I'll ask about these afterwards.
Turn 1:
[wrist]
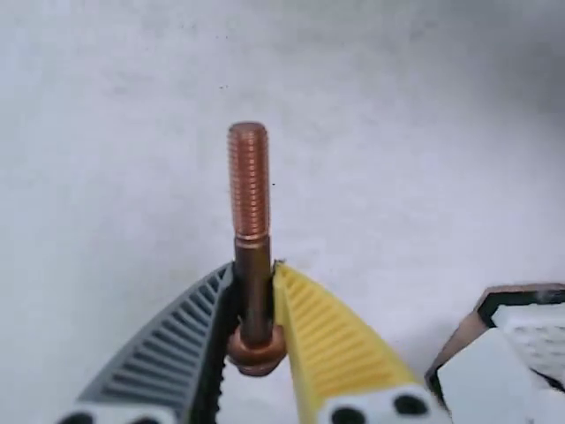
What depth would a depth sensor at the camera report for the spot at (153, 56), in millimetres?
Approx. 228 millimetres.
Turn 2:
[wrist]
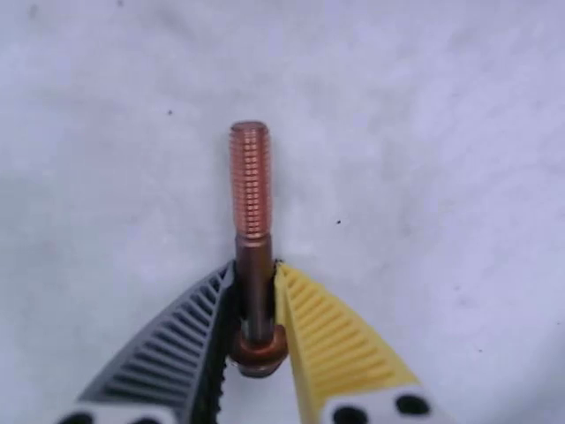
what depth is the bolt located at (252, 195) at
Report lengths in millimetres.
Approx. 105 millimetres.
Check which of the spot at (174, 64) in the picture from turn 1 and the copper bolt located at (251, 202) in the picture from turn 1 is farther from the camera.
The spot at (174, 64) in the picture from turn 1.
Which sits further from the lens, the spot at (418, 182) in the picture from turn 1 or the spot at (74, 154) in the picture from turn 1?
The spot at (74, 154) in the picture from turn 1.
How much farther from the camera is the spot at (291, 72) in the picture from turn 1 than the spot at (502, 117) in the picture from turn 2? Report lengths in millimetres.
88 millimetres.
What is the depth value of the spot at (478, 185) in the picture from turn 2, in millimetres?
Approx. 134 millimetres.
